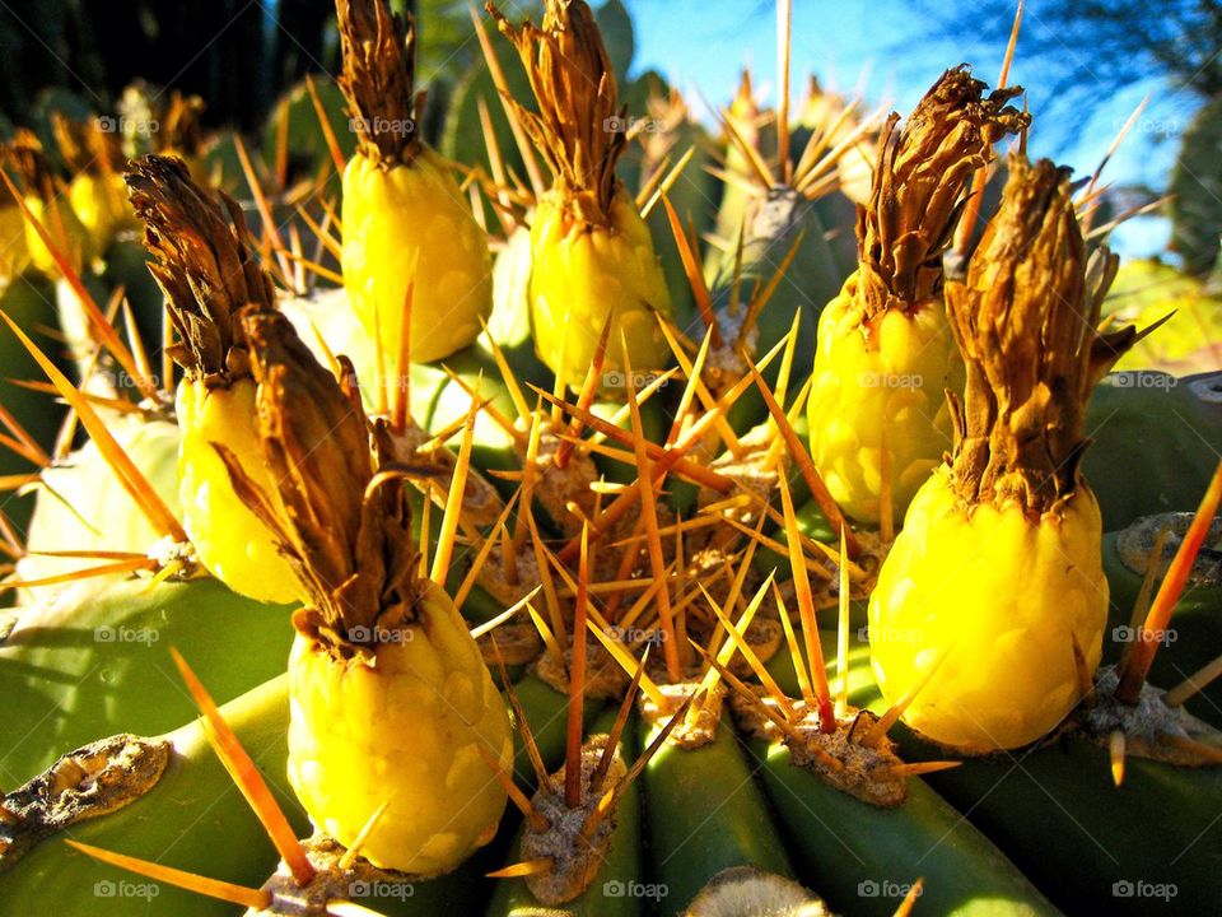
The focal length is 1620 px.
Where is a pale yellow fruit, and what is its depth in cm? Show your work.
Location: (401, 741)
Opposite edges: (386, 629), (421, 874)
Size in the image = √((421 - 386)² + (874 - 629)²) = 247 px
Physical size ≈ 3.1 cm
Depth = focal length · physical size / size in the image = 1620 · 3.1 / 247 = 20.3 cm
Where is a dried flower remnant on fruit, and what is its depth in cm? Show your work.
Location: (1027, 347)
Opposite edges: (1017, 499), (1040, 161)
Size in the image = √((1040 - 1017)² + (499 - 161)²) = 339 px
Physical size ≈ 4.1 cm
Depth = focal length · physical size / size in the image = 1620 · 4.1 / 339 = 19.6 cm
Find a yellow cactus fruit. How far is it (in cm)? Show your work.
Location: (1007, 493)
Opposite edges: (971, 748), (1053, 167)
Size in the image = √((1053 - 971)² + (748 - 167)²) = 587 px
Physical size ≈ 7.5 cm
Depth = focal length · physical size / size in the image = 1620 · 7.5 / 587 = 20.7 cm
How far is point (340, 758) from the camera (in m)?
0.201
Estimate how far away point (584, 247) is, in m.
0.271
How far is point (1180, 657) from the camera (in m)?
0.242
